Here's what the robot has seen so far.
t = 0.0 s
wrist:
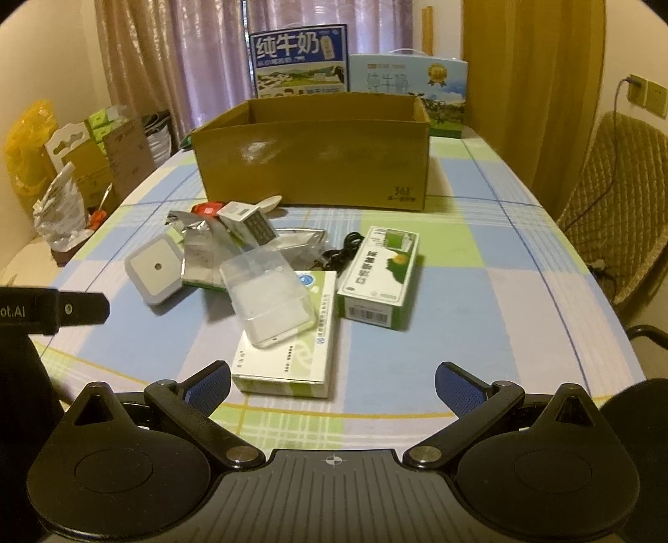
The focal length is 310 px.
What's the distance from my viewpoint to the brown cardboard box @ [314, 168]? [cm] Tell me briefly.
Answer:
It's roughly 40.0 cm from the lens.
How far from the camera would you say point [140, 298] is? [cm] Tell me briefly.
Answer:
Roughly 32.0 cm from the viewpoint.
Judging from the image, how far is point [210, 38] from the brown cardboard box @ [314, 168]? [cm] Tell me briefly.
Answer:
154.3 cm
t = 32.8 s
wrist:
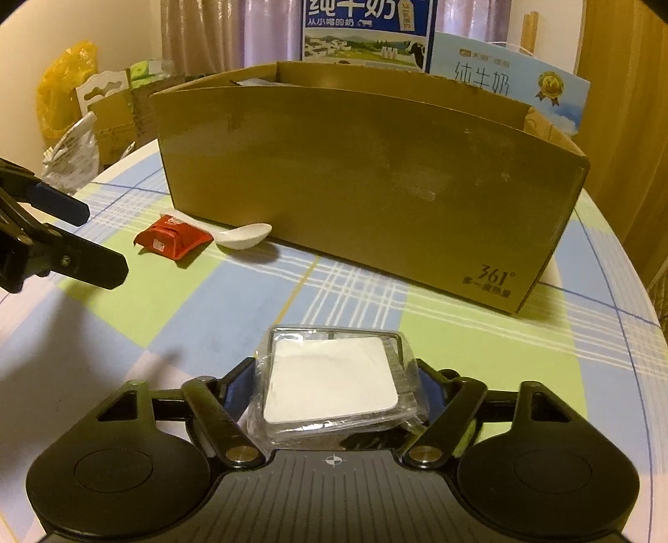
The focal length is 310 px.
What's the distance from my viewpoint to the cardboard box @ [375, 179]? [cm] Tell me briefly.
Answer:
Approximately 18.6 cm.
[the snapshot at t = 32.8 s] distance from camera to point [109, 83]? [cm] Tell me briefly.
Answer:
Point [109, 83] sits about 95.7 cm away.
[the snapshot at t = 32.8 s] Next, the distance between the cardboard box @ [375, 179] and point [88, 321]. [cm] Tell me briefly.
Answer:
Close to 23.3 cm.
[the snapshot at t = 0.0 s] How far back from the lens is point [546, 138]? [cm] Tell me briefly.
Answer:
Roughly 72.9 cm.
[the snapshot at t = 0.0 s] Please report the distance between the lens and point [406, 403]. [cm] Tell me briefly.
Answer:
Maybe 22.2 cm.
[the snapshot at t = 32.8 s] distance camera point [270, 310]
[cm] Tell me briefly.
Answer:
Approximately 20.8 cm.
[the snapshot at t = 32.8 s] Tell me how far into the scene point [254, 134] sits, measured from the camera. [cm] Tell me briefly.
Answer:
19.6 cm, roughly.
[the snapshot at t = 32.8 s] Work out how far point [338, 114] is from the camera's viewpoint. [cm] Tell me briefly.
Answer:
Roughly 16.4 cm from the viewpoint.
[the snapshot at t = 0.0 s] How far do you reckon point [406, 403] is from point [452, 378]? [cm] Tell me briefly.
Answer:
Around 12.5 cm.
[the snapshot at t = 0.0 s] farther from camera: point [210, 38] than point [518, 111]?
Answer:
yes
